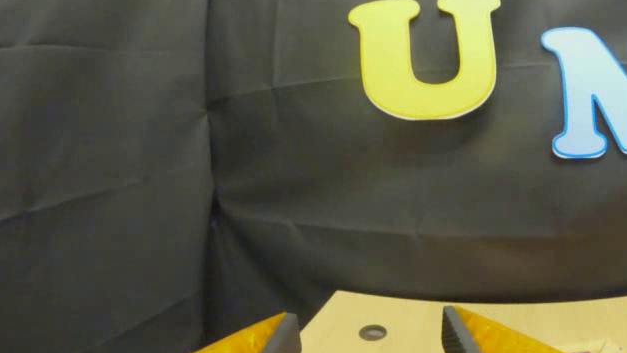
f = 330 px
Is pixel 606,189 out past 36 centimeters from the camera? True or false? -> True
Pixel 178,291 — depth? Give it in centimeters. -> Around 83.4 centimeters
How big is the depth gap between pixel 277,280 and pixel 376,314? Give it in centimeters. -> Around 24.7 centimeters
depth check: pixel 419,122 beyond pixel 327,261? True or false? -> False
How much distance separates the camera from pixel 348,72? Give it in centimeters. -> Around 77.9 centimeters
